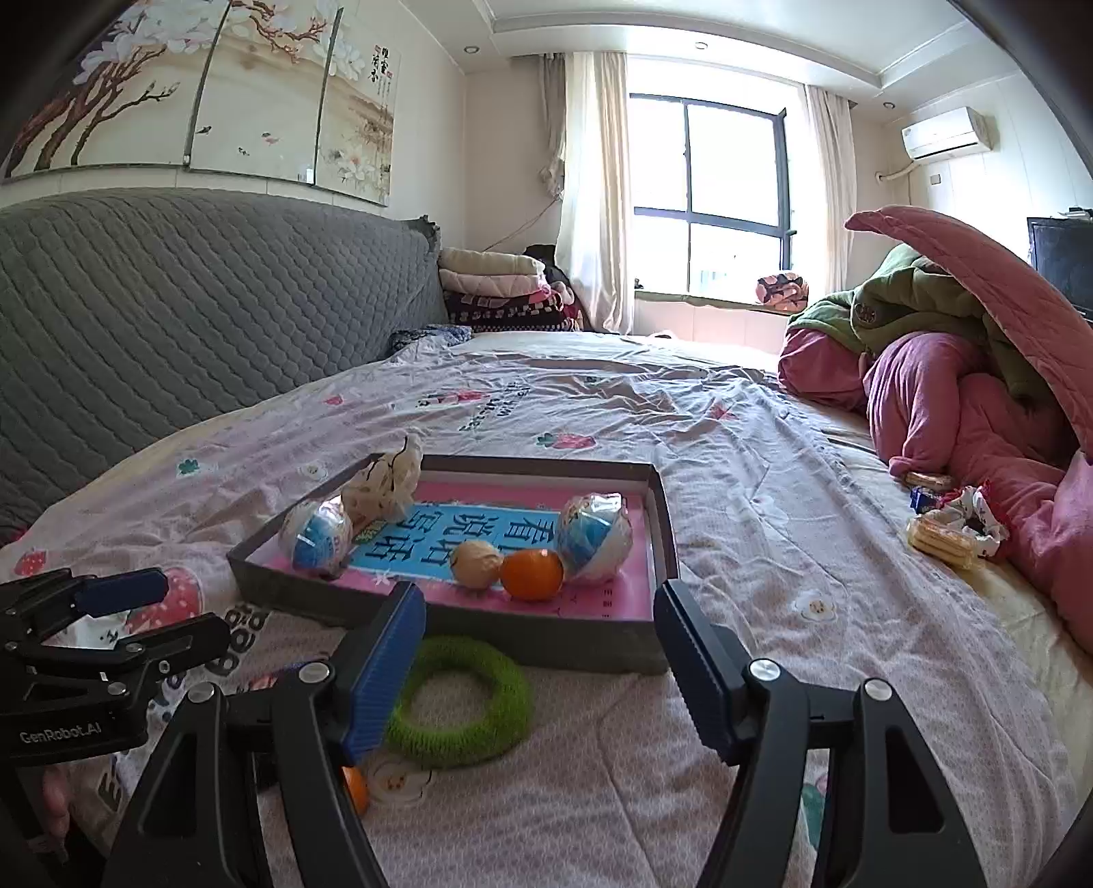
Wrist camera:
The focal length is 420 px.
A straight line from the shallow grey box at (589,645) to the grey quilted headboard at (214,269) would be 103.8 cm long.
The breadth of the orange at (533,574) is about 3.8 cm.
Measured from the camera, the farther of the shallow grey box and the orange at (533,574) is the orange.
Seen from the camera, the grey quilted headboard lies at a depth of 63.6 cm.
